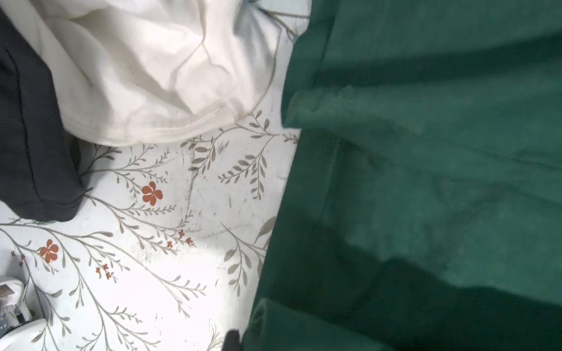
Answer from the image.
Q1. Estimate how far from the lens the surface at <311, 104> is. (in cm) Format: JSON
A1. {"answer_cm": 11}

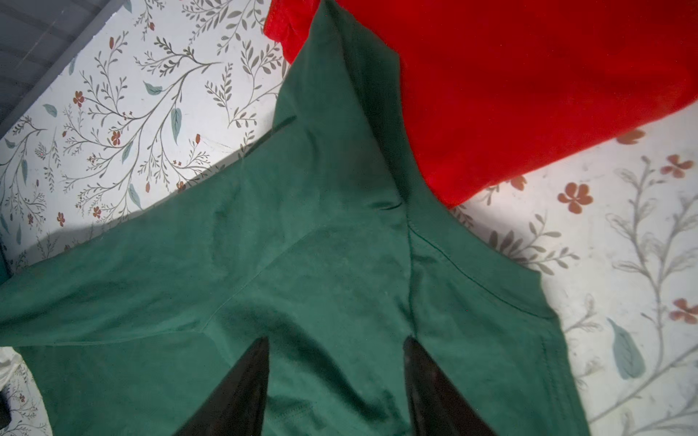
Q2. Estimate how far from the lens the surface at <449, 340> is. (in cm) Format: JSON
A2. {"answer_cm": 17}

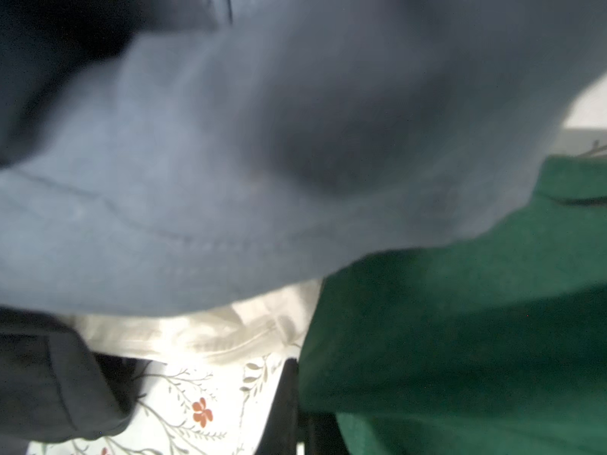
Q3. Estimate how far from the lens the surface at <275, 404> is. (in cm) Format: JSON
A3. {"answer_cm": 7}

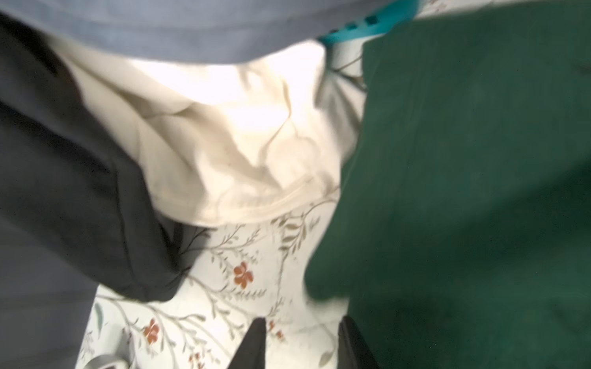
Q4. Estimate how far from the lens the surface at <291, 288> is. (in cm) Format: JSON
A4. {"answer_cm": 14}

